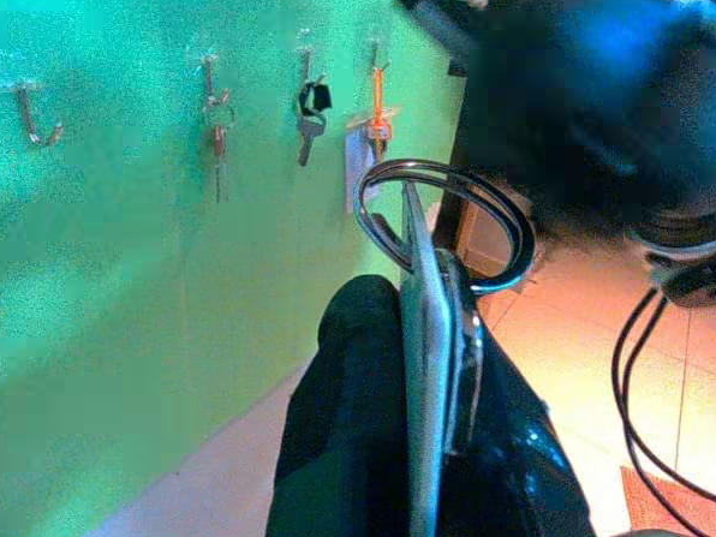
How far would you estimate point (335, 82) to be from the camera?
37.5 cm

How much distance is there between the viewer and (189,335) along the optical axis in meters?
0.355

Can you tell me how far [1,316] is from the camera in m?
0.236

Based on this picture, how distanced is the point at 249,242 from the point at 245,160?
0.215ft

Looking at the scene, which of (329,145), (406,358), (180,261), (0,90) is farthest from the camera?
(329,145)

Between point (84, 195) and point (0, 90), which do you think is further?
point (84, 195)

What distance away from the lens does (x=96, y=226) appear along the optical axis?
0.850 feet

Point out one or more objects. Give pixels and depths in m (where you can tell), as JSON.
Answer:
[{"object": "silver key ring", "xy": [442, 232]}, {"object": "bare hook", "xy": [28, 115], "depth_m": 0.209}, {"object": "keys", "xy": [422, 334]}]

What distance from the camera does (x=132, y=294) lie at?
0.297 metres

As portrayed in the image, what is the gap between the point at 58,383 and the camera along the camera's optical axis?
10.98 inches

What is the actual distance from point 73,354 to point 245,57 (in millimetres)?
204

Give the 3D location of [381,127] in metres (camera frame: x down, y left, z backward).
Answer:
(-0.132, -0.022, -0.457)

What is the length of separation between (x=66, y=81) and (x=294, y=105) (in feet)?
0.526

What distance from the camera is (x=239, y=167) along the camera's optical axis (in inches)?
12.86

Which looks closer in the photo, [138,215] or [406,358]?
[406,358]

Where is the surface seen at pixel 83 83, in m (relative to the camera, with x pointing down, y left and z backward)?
(-0.086, 0.128, -0.223)

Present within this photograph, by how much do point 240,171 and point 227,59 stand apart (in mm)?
73

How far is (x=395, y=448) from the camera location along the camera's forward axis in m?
0.061
